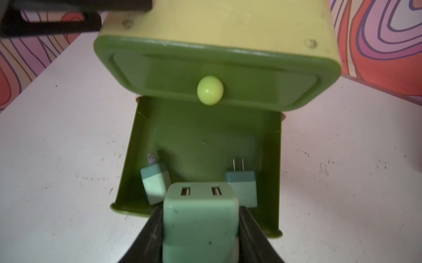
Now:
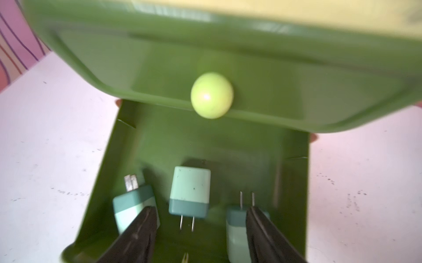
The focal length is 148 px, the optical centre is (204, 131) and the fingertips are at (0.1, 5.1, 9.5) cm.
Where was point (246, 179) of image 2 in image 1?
[237, 150]
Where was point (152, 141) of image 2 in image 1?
[164, 128]
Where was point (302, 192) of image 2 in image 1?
[278, 155]
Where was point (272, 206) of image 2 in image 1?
[257, 168]
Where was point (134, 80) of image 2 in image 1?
[156, 82]
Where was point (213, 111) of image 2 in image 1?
[211, 99]
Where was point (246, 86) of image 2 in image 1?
[232, 83]
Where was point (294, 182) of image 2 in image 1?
[272, 150]
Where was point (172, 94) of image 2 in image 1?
[183, 90]
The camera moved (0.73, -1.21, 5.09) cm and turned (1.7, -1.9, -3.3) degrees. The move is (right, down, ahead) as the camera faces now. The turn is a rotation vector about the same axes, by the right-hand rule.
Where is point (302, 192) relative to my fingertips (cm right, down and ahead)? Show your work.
Match in image 1: (278, 155)
Lens distortion: small, but non-square pixels can throw off triangulation
Depth by eye: about 13.7 cm
Right of the camera: about 9.1 cm
Down from the camera: about 5.3 cm
Offset = (right, down, depth) - fingertips = (9.1, 5.3, 13.7) - (0.1, 5.1, 9.5) = (9.0, 0.2, 4.2) cm
Between the fingers? no
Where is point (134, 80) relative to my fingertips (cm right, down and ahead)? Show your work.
Match in image 1: (156, 82)
Lens distortion: small
Corrected for the turn = (156, 82) rotated by (-1.7, 1.9, 3.3) degrees = (164, 85)
Disparity in x = 164 - 134 = 30 px
Pixels from centre = 164 - 204 = -40 px
Depth = (focal length * move right - pixels from centre * move ahead) / disparity = (148 * 0.73 - (-40) * 5.09) / 30 = (108.04 - (-203.6)) / 30 = 311.64 / 30 = 10.4 cm
Right of the camera: about -4.9 cm
Down from the camera: about -3.4 cm
Offset = (right, down, depth) - fingertips = (-4.9, -3.4, 10.4) - (0.1, 5.1, 9.5) = (-5.0, -8.5, 0.9) cm
Between the fingers? no
